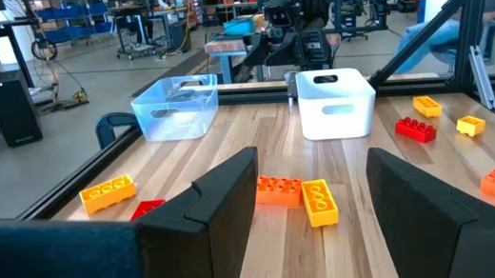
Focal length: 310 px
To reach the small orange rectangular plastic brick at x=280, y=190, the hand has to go left.
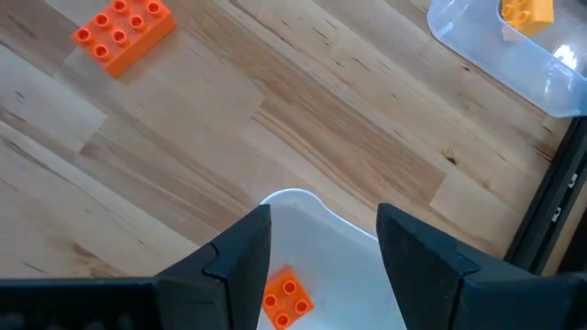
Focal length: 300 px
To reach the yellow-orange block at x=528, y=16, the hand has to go right.
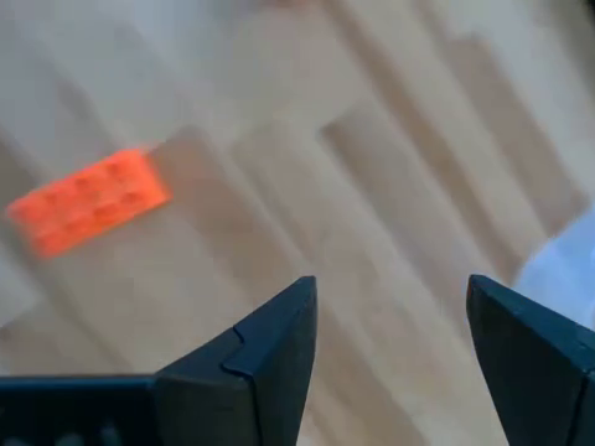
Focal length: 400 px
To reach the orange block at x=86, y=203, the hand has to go left.
